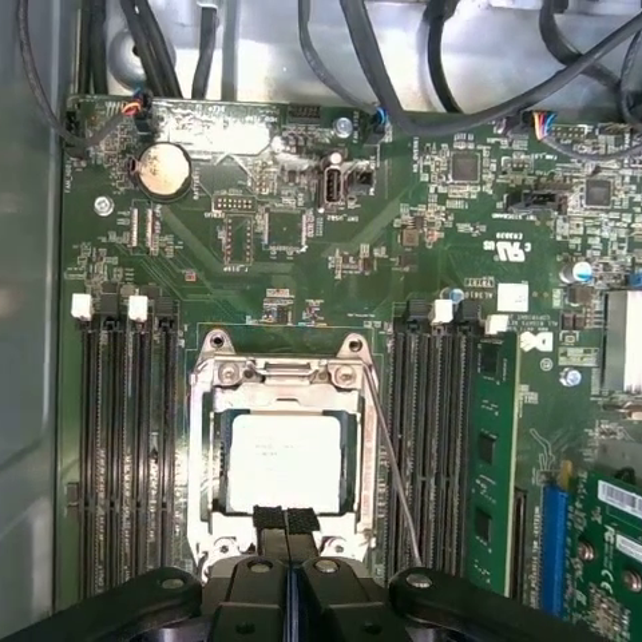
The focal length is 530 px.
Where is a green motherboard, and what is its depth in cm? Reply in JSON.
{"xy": [289, 233], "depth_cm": 21.6}
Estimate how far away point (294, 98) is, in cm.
22.9
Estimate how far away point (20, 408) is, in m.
0.182
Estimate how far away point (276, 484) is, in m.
0.210
